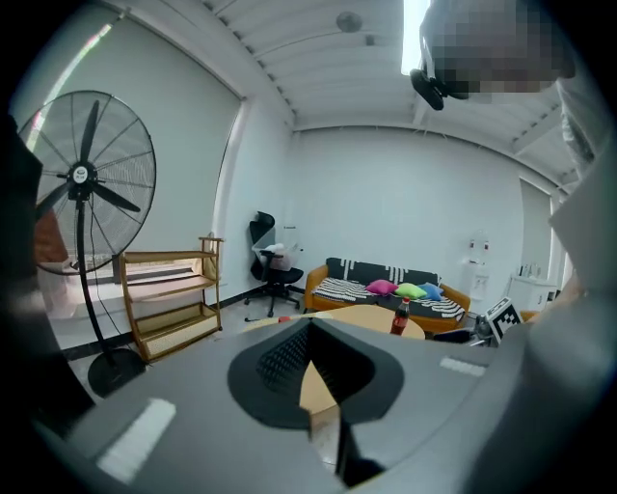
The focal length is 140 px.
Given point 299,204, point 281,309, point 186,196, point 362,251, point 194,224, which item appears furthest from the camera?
point 299,204

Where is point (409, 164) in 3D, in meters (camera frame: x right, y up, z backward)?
(1.404, 1.122, -1.619)

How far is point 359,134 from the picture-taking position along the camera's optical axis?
1.84 m

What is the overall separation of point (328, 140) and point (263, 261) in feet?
6.78

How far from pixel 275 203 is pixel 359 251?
1.35 meters

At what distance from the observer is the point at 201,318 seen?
88.4cm

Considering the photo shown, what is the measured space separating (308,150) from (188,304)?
256.2 cm

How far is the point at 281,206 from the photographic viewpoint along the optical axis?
2.19 m

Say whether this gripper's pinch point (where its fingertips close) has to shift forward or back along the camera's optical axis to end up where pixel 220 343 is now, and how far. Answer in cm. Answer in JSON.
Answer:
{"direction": "back", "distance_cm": 4.6}

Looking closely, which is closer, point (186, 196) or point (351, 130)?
point (186, 196)

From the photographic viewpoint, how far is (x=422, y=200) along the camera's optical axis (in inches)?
62.29

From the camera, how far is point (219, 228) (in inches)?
52.89

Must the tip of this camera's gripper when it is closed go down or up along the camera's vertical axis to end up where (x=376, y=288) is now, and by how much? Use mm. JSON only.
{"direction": "down", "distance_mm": 389}

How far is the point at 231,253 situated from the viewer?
4.740 feet

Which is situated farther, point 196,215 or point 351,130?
point 351,130

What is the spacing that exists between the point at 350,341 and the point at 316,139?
2685 millimetres

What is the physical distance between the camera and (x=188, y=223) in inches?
43.00

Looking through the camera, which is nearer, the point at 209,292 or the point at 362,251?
the point at 209,292

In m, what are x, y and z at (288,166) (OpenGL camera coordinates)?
(-0.308, 1.293, -2.198)

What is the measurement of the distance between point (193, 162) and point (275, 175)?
1.10m

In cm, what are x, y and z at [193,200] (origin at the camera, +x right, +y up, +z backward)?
(-104.9, 41.7, -110.5)

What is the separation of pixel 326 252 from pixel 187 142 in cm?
201.5

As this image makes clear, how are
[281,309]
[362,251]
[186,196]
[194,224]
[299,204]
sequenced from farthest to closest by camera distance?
[299,204] > [362,251] > [281,309] > [194,224] > [186,196]

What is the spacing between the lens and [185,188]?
101.2 centimetres

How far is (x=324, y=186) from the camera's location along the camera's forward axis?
2.03 meters

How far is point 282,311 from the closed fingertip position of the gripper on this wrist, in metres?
1.66

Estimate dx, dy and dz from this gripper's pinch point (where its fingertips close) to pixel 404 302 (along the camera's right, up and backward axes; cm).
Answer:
(39.7, -18.5, -41.2)
